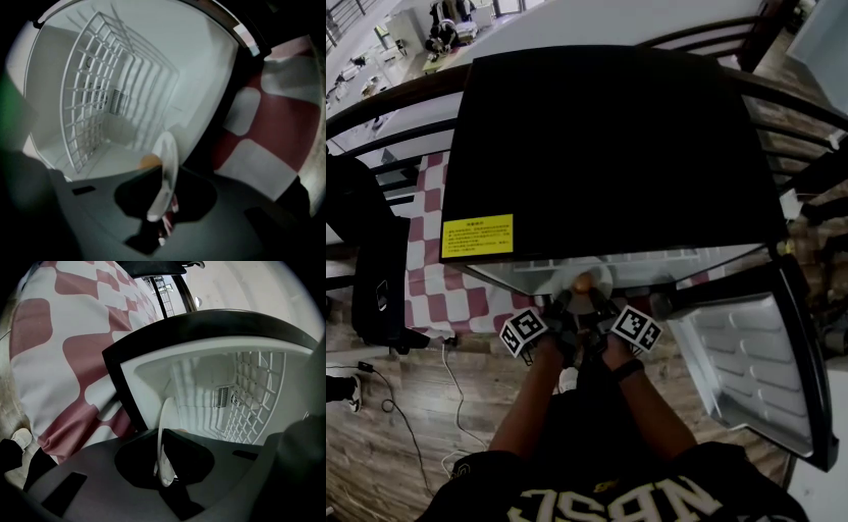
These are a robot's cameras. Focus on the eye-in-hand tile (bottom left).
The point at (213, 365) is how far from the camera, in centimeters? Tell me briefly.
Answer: Estimated at 22.1 centimetres.
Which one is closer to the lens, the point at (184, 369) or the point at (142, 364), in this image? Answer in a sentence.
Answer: The point at (142, 364) is nearer the lens.
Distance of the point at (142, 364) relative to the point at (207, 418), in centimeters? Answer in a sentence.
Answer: My estimate is 35.9 centimetres.
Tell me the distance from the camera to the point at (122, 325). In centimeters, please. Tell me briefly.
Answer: 12.5 centimetres from the camera.
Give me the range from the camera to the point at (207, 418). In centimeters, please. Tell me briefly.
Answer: Roughly 31.3 centimetres from the viewpoint.
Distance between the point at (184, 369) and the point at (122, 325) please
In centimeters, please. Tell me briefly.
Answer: Estimated: 21.1 centimetres.
